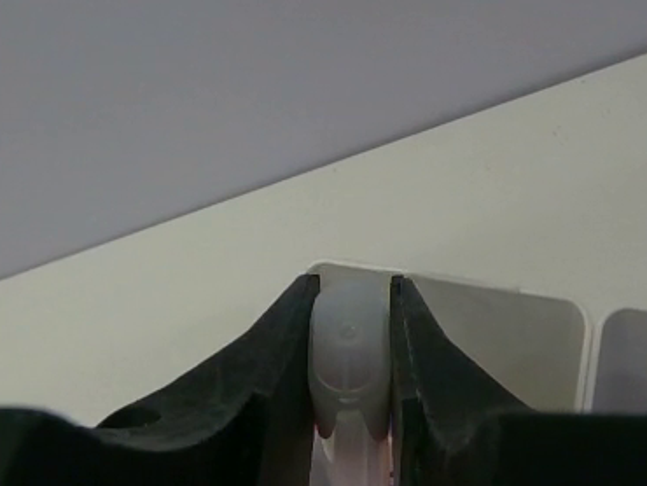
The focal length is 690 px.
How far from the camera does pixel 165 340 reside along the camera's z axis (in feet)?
1.307

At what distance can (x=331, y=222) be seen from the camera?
0.417 metres

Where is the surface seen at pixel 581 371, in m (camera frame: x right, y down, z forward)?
(0.075, 0.037, 0.195)

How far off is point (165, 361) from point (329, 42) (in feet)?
0.648

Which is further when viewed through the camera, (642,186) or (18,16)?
(642,186)

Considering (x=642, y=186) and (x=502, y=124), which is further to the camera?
(x=502, y=124)

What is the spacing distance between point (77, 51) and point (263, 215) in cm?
14.5

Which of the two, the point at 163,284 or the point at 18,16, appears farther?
the point at 163,284

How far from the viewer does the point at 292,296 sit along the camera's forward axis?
13.3cm

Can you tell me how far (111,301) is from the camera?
1.394ft

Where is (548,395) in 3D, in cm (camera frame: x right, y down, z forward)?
(7.7, 5.2, 23.1)

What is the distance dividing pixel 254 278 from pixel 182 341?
0.174ft

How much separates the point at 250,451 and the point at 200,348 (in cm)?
32.1

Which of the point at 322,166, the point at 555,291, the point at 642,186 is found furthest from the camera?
the point at 322,166

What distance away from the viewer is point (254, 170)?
43.6cm

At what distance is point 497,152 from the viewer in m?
0.415

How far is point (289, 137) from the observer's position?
1.383 feet

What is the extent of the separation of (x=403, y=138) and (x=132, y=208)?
17.7cm

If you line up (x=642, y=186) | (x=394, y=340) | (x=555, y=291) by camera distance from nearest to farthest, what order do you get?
(x=394, y=340), (x=555, y=291), (x=642, y=186)

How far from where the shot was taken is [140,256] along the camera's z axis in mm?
440

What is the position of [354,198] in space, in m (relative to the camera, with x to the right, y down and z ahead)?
(0.019, -0.028, 0.423)

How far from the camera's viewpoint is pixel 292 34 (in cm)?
36.6

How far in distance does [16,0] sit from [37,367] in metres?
0.205
